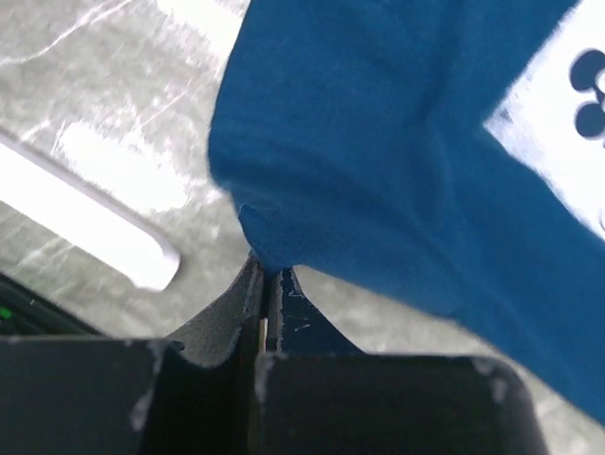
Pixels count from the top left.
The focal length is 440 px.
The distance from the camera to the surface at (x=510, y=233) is 12.4in.
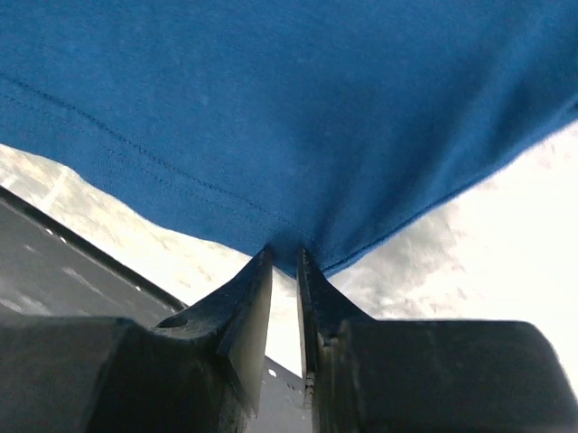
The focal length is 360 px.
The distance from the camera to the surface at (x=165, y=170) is 5.2in.
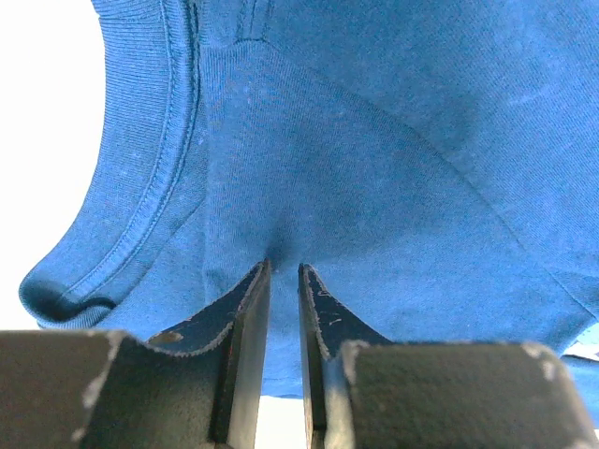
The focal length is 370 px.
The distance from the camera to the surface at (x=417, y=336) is 7.6in.
